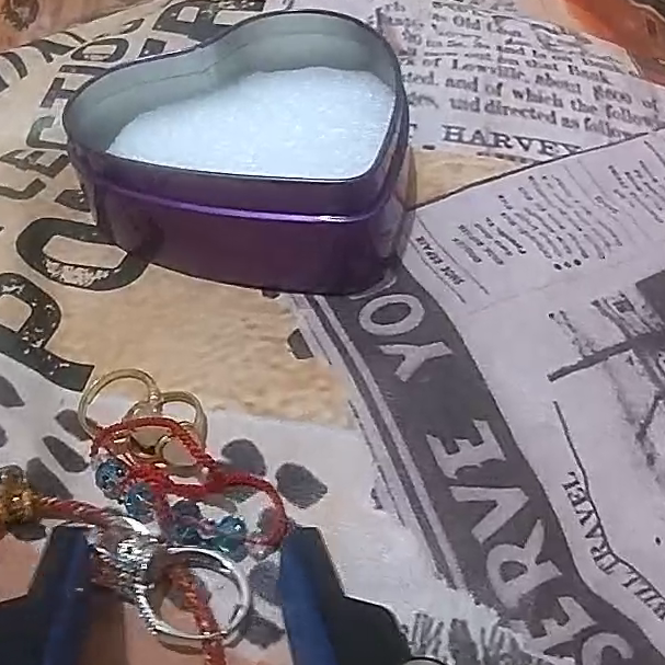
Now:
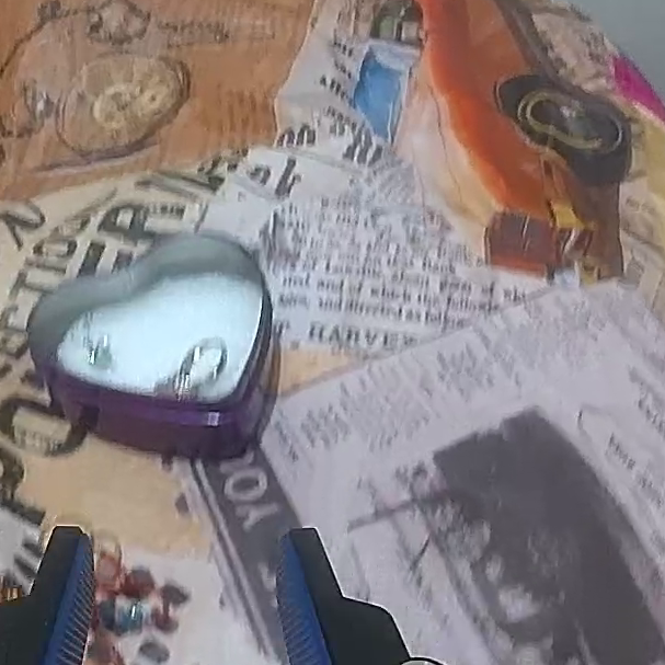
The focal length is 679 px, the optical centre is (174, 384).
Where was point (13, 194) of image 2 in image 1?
[49, 34]
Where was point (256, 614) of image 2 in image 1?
[430, 513]
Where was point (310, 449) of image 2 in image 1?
[475, 269]
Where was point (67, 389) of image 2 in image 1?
[120, 189]
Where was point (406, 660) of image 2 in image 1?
on the gripper
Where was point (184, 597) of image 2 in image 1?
[314, 489]
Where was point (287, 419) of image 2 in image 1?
[434, 233]
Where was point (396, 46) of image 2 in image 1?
out of view
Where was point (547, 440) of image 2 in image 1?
out of view
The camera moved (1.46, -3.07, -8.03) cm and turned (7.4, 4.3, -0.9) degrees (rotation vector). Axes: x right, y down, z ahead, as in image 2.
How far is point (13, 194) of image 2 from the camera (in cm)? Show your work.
Match in image 1: (49, 34)
Lens distortion: too large to triangulate
Depth by eye ~ 55.1 cm
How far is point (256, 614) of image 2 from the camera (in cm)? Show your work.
Match in image 1: (430, 513)
Lens distortion: too large to triangulate
Depth by eye ~ 20.2 cm
